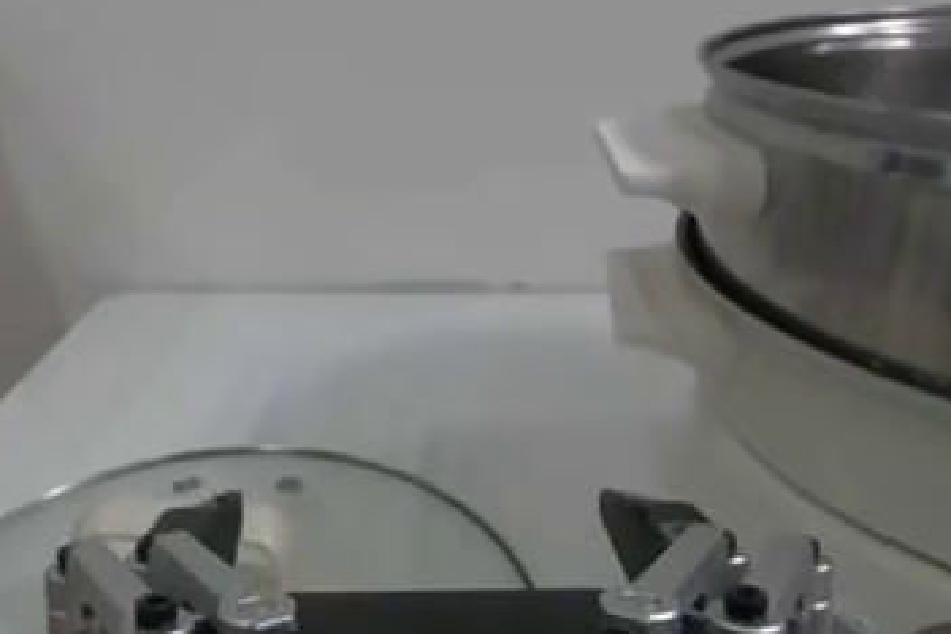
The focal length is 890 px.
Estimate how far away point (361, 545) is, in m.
0.413
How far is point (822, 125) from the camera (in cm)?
24.9
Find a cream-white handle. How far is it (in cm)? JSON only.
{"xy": [673, 155], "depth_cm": 29.4}
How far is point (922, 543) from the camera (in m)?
0.262
